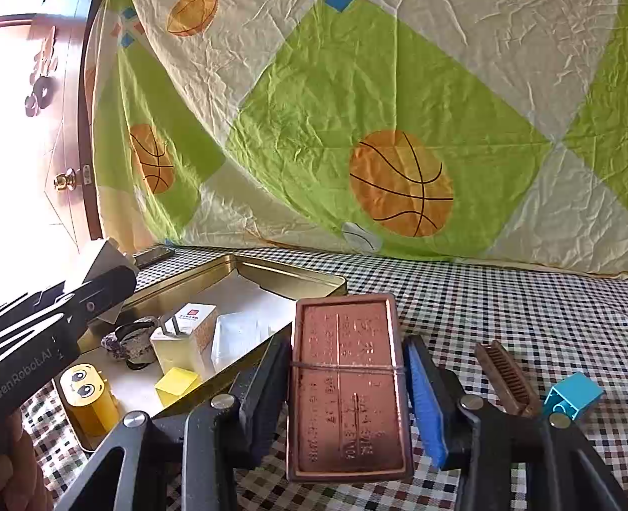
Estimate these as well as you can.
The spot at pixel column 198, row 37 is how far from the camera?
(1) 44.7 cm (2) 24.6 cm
1
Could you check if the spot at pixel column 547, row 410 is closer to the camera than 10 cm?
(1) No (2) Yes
1
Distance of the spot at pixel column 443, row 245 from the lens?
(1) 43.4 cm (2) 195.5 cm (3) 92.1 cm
1
